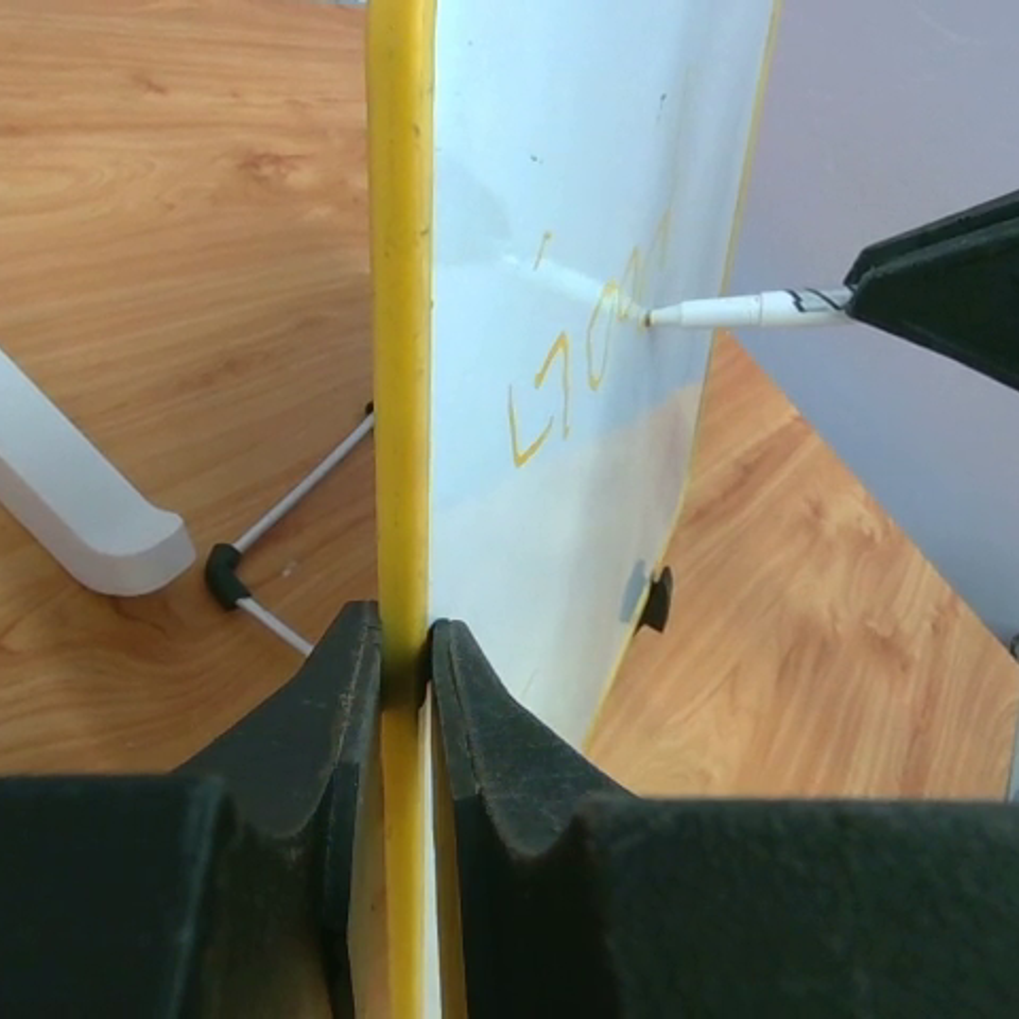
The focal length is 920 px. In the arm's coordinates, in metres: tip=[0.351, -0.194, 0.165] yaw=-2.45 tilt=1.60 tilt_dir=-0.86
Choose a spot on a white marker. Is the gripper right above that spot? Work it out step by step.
White marker: at (780, 306)
Spot straight below the gripper: (406, 632)
Offset right in the image ≈ 0.092 m
Offset up in the image ≈ 0.119 m
Image right, in the arm's axes = (cos(yaw), sin(yaw)) = (cos(-2.45), sin(-2.45)) = (-0.770, -0.638)
Image up, in the arm's axes = (-sin(yaw), cos(yaw)) = (0.638, -0.770)
Move = offset right × image right + offset up × image up = 0.092 × (-0.770, -0.638) + 0.119 × (0.638, -0.770) = (0.005, -0.150) m
New position = tip + move = (0.351, -0.194) + (0.005, -0.150) = (0.356, -0.344) m
Length of the move = √(0.005² + (-0.150)²) = 0.150 m
Lined up (within 0.02 m)? 0.150 ≥ 0.02, so no
